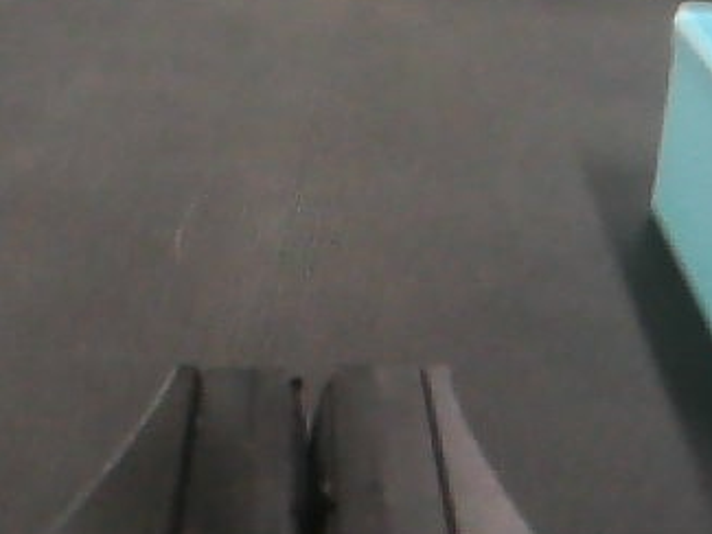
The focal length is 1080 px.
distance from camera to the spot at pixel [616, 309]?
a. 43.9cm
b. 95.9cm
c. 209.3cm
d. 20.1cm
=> a
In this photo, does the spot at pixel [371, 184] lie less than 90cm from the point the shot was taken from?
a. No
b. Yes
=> b
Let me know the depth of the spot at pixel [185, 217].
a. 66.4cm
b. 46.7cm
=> b
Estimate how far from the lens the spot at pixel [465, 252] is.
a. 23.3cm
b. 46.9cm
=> b
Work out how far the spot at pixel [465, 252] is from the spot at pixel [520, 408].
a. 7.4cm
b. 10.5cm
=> b
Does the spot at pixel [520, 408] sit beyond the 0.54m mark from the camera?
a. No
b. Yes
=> a
